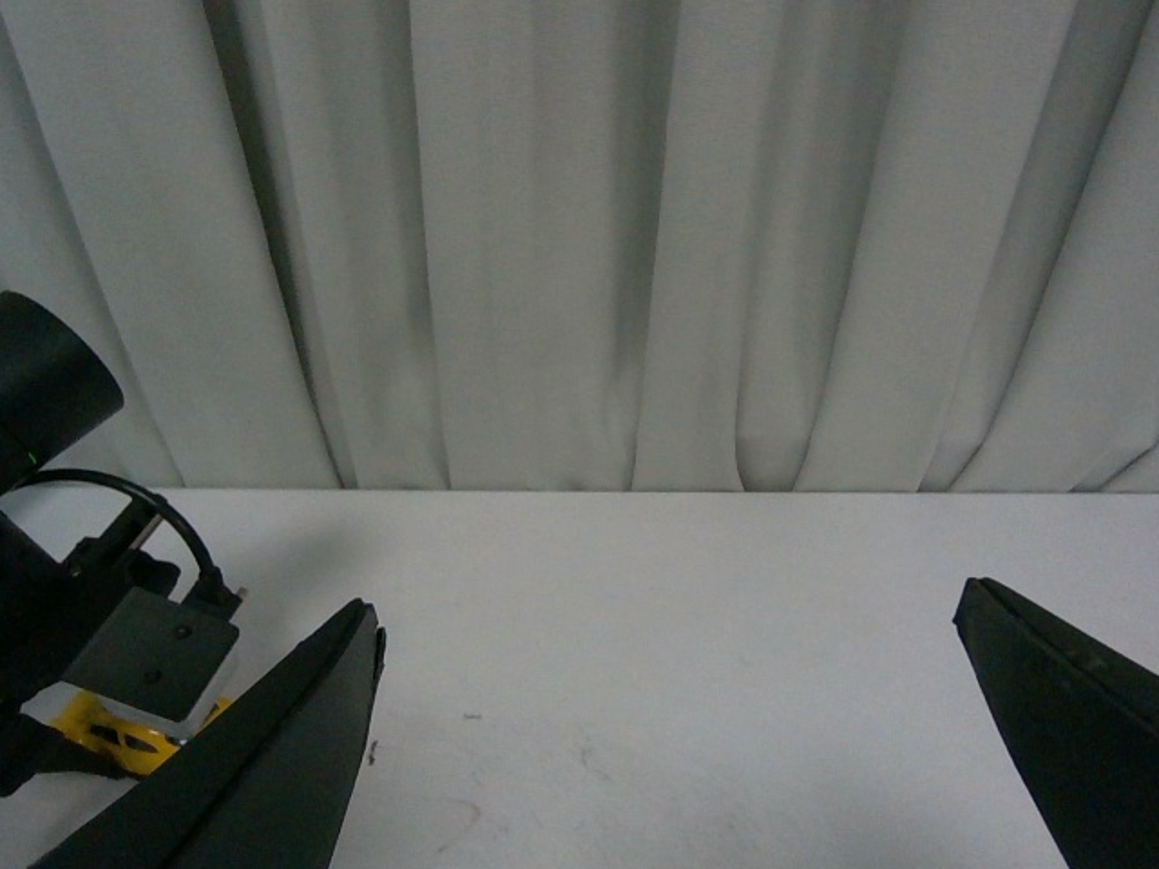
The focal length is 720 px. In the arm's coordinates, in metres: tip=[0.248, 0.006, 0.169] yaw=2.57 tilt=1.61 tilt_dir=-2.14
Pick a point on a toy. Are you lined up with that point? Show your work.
Toy: at (109, 739)
Going straight down, the gripper lands: below the image
Error right in the image ~ -0.248 m
Error up in the image ~ 0.167 m
Image right, in the arm's axes = (cos(yaw), sin(yaw)) = (cos(2.57), sin(2.57)) = (-0.841, 0.541)
Image up, in the arm's axes = (-sin(yaw), cos(yaw)) = (-0.541, -0.841)
Move = error right * image right + error up * image up = -0.248 * (-0.841, 0.541) + 0.167 * (-0.541, -0.841) = (0.118, -0.275) m
Goal = tip + move = (0.248, 0.006) + (0.118, -0.275) = (0.366, -0.269) m
Distance to move = sqrt(0.118**2 + (-0.275)**2) = 0.299 m
Lined up (within 0.02 m)? 0.299 >= 0.02, so no
